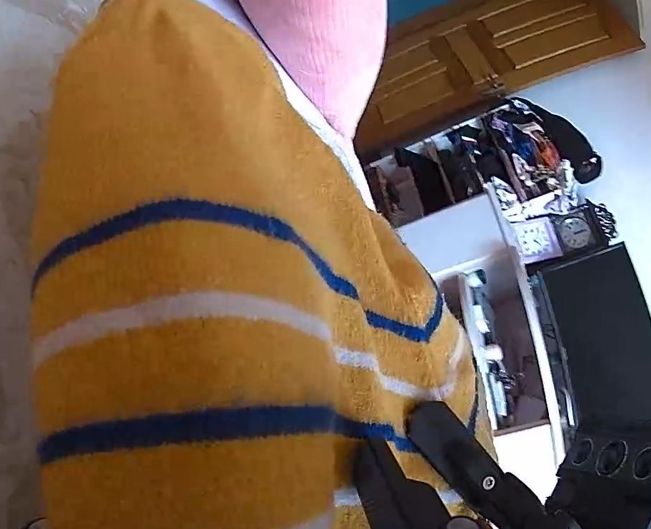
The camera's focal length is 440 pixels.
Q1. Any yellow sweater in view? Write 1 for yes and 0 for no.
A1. 1

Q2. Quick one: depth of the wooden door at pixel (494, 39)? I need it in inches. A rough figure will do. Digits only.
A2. 94

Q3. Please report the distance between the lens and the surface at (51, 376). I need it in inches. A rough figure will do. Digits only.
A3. 3

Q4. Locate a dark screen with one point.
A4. (600, 339)

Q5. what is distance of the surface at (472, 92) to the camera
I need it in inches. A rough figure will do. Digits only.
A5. 92

